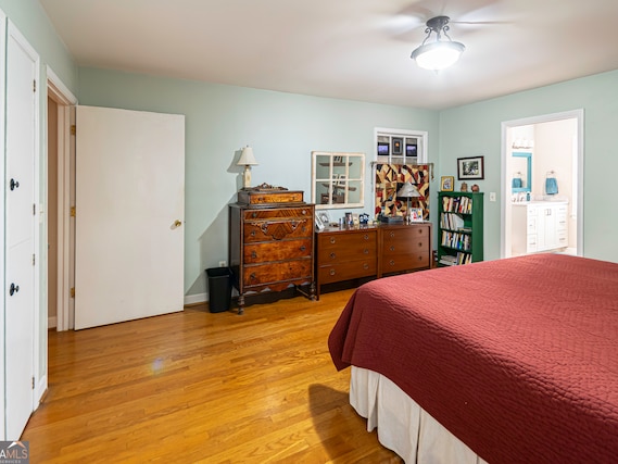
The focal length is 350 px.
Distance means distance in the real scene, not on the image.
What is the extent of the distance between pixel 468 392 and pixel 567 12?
2.55 metres

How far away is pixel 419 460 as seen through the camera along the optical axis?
1.49 m

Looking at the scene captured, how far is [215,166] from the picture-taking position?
3889 mm

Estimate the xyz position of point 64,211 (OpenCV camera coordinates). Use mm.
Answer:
(-2207, -187, 3120)

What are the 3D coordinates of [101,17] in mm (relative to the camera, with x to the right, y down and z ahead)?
(-1431, -1475, 2383)

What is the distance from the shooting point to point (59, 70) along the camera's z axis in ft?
8.69

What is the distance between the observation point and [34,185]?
78.7 inches

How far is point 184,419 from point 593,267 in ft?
9.03

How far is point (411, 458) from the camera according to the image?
5.05 ft

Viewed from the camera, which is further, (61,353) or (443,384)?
(61,353)

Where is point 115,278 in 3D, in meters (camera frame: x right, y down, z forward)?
(-1.86, 0.45, 3.33)

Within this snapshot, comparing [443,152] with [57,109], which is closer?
[57,109]

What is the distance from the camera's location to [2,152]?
1565mm

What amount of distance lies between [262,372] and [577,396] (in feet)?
6.35

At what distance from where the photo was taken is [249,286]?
3.60 m

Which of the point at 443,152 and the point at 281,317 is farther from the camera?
the point at 443,152

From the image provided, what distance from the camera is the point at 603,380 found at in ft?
3.30

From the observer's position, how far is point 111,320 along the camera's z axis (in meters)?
3.32

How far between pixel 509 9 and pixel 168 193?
10.4 feet

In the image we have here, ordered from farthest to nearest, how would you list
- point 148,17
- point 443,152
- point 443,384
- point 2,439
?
1. point 443,152
2. point 148,17
3. point 2,439
4. point 443,384

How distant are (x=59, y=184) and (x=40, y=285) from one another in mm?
1345

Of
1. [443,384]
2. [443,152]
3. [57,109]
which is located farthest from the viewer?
[443,152]

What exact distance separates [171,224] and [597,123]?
4.54 m
